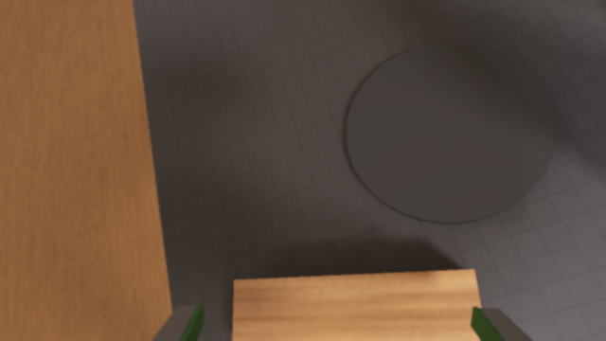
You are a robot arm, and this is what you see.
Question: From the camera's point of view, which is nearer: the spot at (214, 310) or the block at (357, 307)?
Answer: the block at (357, 307)

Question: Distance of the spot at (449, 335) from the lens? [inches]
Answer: 4.8 inches

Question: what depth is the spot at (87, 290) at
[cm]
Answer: 134.1 centimeters

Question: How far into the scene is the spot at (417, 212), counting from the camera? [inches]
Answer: 6.1 inches

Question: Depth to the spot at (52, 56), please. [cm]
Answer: 184.1 centimeters

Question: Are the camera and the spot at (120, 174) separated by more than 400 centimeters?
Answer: no

